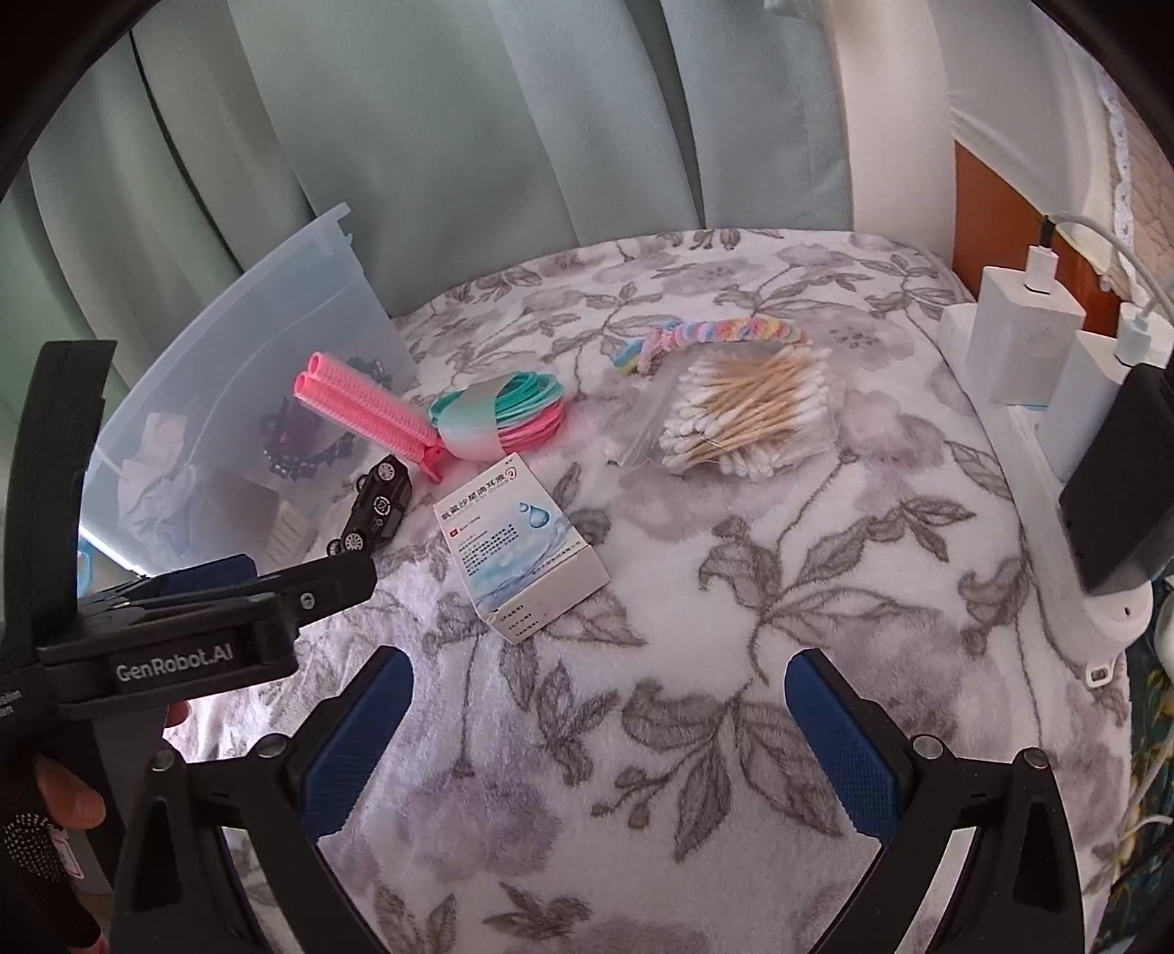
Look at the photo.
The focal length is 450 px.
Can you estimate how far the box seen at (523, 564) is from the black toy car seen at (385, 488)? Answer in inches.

4.6

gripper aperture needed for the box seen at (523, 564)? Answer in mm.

45

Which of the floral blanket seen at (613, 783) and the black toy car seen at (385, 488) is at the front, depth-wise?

floral blanket

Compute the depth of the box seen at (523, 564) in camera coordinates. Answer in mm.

159

